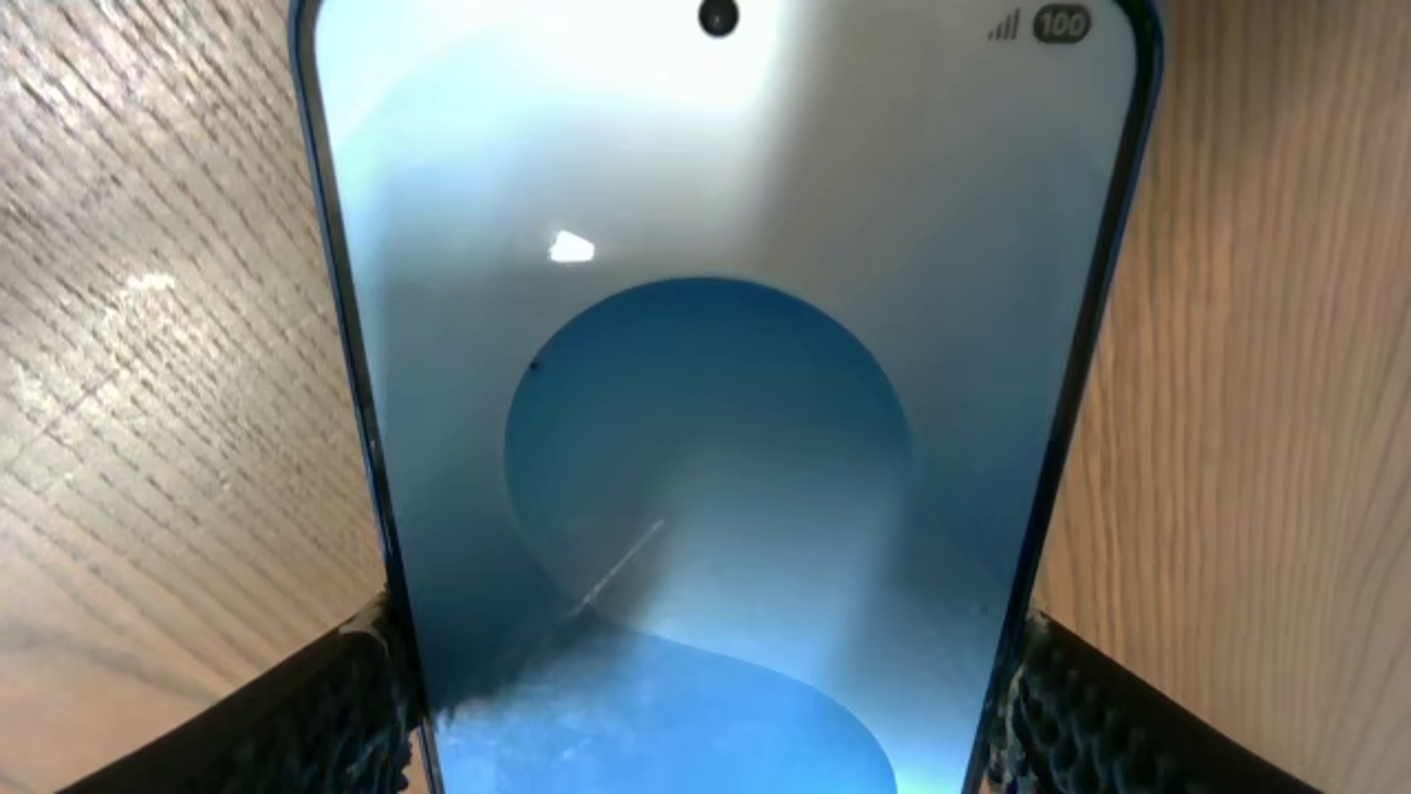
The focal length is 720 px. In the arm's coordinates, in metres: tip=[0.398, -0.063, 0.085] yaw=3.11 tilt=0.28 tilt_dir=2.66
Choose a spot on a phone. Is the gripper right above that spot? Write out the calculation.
Phone: at (722, 223)
Where the gripper would land: (703, 651)
Gap right in the image ~ 0.002 m
Gap up in the image ~ 0.057 m
Image right, in the arm's axes = (cos(yaw), sin(yaw)) = (cos(3.11), sin(3.11)) = (-1.000, 0.032)
Image up, in the arm's axes = (-sin(yaw), cos(yaw)) = (-0.032, -1.000)
Move = gap right * image right + gap up * image up = 0.002 * (-1.000, 0.032) + 0.057 * (-0.032, -1.000) = (-0.004, -0.057) m
Goal = tip + move = (0.398, -0.063) + (-0.004, -0.057) = (0.394, -0.120) m
Distance to move = sqrt((-0.004)**2 + (-0.057)**2) = 0.057 m
Lined up (within 0.02 m)? 0.057 >= 0.02, so no
